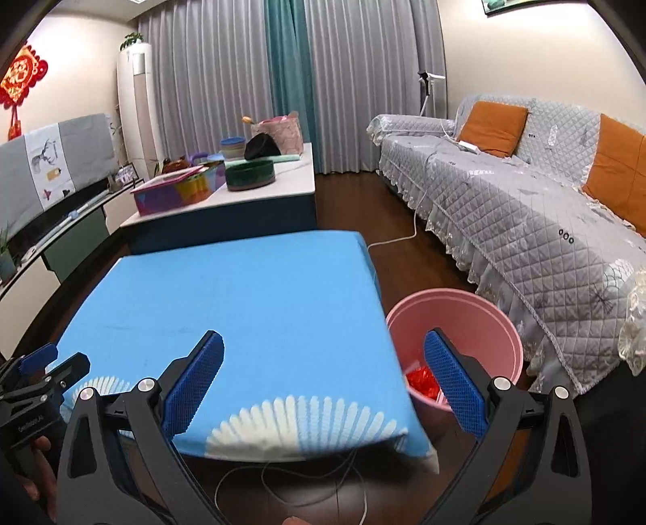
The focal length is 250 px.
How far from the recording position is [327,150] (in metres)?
2.189

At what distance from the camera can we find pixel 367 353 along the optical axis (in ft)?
0.986

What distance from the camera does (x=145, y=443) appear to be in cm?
3.8

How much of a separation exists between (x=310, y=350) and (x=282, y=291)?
0.134m

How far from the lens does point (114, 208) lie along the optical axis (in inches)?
49.52

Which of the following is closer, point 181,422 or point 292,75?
point 181,422

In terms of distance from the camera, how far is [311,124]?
202.5 centimetres

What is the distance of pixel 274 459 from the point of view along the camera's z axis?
20.9 cm

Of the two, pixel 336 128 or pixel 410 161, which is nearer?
pixel 410 161

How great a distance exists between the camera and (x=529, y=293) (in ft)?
1.512

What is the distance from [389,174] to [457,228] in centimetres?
88.6

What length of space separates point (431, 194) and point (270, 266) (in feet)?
2.752

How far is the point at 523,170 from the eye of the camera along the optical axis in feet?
2.512

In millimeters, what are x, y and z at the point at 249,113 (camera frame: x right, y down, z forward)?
(-686, -1413, 1931)

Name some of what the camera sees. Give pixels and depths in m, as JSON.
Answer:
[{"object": "pink bin", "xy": [464, 319], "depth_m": 0.422}, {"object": "grey quilted sofa", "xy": [525, 218], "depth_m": 0.460}, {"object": "colourful box", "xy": [174, 194], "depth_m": 0.556}, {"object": "blue-clothed table", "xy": [250, 299], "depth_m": 0.406}, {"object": "low white table", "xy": [283, 190], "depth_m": 0.580}, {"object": "dark green bowl", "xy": [250, 174], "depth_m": 0.600}]

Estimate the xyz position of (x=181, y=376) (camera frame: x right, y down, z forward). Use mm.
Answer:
(-50, 39, 71)

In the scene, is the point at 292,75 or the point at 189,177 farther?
the point at 292,75

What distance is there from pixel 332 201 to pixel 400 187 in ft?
1.633
